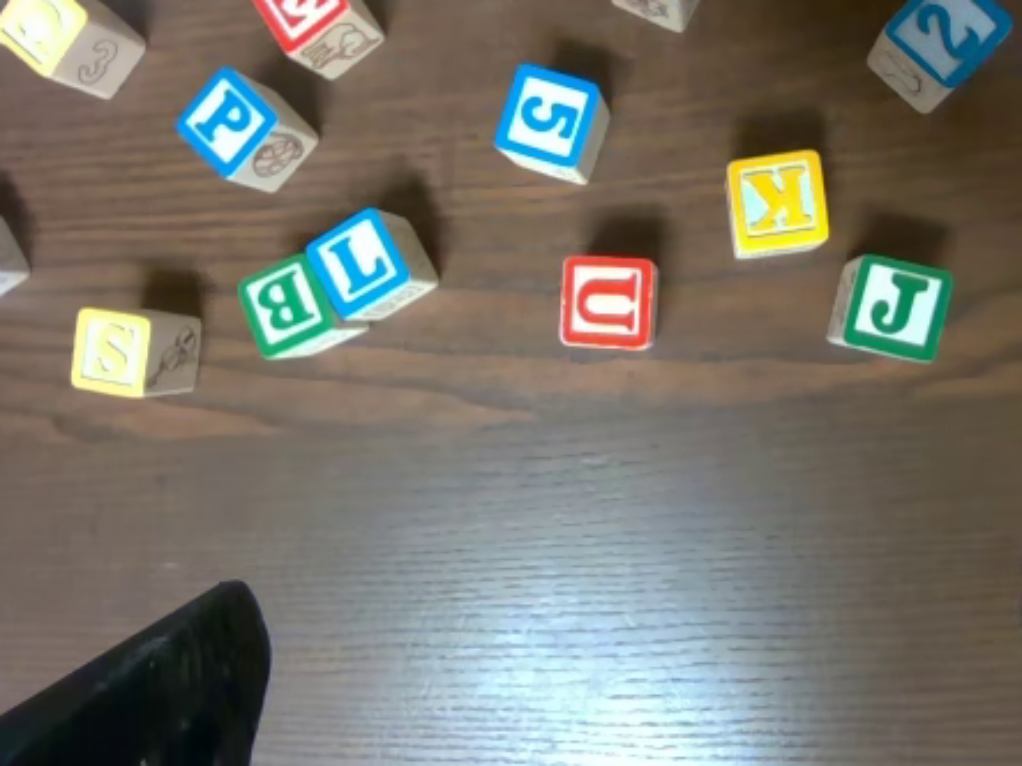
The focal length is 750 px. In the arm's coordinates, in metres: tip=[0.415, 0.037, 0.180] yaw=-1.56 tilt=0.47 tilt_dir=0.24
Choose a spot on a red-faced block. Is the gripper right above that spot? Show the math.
Red-faced block: at (607, 308)
Spot straight below the gripper: (677, 452)
Offset right in the picture ≈ -0.021 m
Offset up in the picture ≈ 0.051 m
Picture right, in the arm's axes = (cos(yaw), sin(yaw)) = (cos(-1.56), sin(-1.56)) = (0.011, -1.000)
Picture up, in the arm's axes = (-sin(yaw), cos(yaw)) = (1.000, 0.011)
Move = offset right · picture right + offset up · picture up = -0.021 · (0.011, -1.000) + 0.051 · (1.000, 0.011) = (0.051, 0.022) m
Target = tip + move = (0.415, 0.037) + (0.051, 0.022) = (0.466, 0.059) m
Distance to move = √(0.051² + 0.022²) = 0.056 m
Lined up (within 0.02 m)? 0.056 ≥ 0.02, so no
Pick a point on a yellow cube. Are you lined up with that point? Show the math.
Yellow cube: at (776, 185)
Spot straight below the gripper: (677, 452)
Offset right in the picture ≈ 0.034 m
Offset up in the picture ≈ 0.091 m
Picture right, in the arm's axes = (cos(yaw), sin(yaw)) = (cos(-1.56), sin(-1.56)) = (0.011, -1.000)
Picture up, in the arm's axes = (-sin(yaw), cos(yaw)) = (1.000, 0.011)
Move = offset right · picture right + offset up · picture up = 0.034 · (0.011, -1.000) + 0.091 · (1.000, 0.011) = (0.091, -0.033) m
Target = tip + move = (0.415, 0.037) + (0.091, -0.033) = (0.506, 0.004) m
Distance to move = √(0.091² + (-0.033)²) = 0.097 m
Lined up (within 0.02 m)? 0.097 ≥ 0.02, so no
